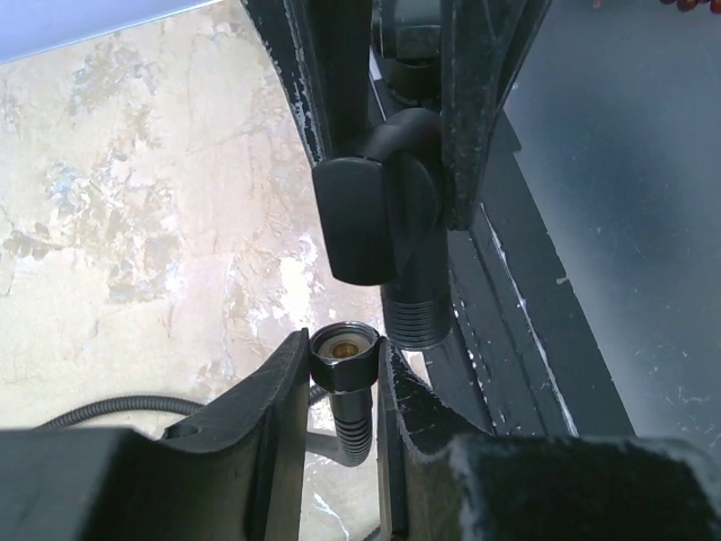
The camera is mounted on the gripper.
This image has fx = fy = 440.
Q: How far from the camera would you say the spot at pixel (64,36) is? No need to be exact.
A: 62 centimetres
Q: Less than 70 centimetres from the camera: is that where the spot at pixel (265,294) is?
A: yes
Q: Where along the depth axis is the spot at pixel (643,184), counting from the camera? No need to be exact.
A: 43 centimetres
